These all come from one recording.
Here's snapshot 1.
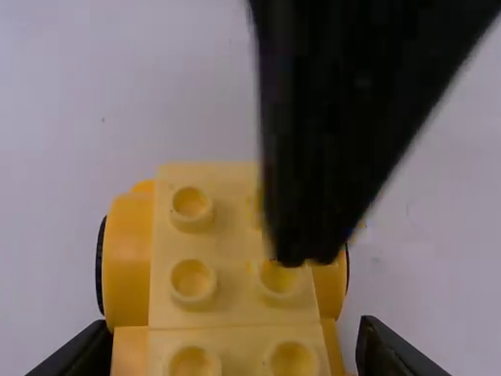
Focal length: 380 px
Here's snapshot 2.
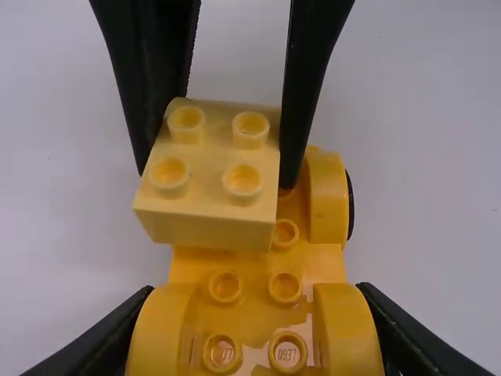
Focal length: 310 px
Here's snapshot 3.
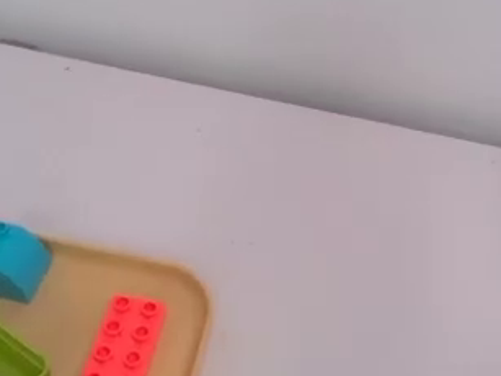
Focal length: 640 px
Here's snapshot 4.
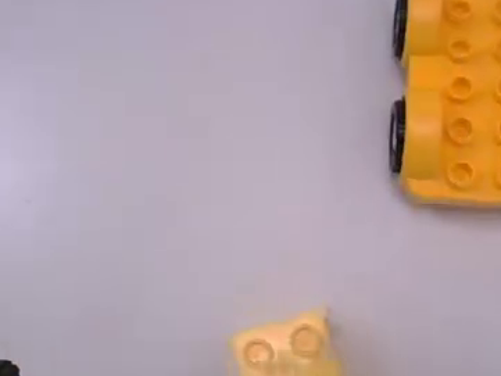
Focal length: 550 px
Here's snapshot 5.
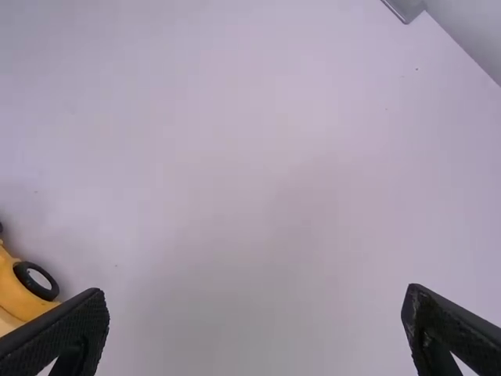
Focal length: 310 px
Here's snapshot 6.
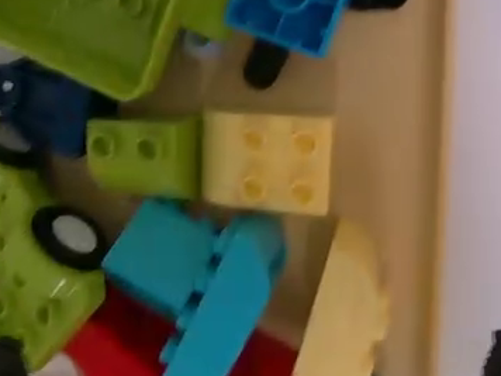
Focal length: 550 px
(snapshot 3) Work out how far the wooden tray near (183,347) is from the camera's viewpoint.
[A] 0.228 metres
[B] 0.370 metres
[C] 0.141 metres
B
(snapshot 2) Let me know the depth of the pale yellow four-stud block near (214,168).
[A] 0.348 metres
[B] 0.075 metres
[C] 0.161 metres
B
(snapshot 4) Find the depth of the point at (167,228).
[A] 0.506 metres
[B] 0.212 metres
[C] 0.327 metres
B
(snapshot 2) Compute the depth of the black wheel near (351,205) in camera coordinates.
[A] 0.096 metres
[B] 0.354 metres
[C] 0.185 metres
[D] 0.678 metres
A
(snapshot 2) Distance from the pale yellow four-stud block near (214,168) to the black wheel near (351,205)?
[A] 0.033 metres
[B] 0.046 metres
B
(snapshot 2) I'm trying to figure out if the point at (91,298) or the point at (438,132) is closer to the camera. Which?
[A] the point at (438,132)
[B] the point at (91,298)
B
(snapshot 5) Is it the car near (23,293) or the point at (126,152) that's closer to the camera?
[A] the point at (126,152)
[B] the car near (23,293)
B
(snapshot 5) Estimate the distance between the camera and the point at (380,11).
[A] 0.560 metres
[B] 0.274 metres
B
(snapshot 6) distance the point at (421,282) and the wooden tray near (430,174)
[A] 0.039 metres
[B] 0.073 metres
A
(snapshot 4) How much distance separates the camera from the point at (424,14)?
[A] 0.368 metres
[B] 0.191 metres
B
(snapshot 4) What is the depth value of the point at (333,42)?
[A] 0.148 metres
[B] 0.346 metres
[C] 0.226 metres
C
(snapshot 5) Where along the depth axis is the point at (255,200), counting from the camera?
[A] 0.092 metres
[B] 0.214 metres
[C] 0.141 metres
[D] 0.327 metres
B
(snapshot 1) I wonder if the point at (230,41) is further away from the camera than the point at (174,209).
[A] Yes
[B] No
A
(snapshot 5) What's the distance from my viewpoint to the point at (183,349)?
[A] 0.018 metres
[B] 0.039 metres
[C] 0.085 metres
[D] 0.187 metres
D
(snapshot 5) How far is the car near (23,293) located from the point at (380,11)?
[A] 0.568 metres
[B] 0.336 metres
B
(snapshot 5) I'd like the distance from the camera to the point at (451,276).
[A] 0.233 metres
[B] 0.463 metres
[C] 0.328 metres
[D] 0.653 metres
A
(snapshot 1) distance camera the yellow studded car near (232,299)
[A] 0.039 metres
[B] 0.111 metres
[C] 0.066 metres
C
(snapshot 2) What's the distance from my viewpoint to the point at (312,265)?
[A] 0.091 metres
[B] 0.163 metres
A
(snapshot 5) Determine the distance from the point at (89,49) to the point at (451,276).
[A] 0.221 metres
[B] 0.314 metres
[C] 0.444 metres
B
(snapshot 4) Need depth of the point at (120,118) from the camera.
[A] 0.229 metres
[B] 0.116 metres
A
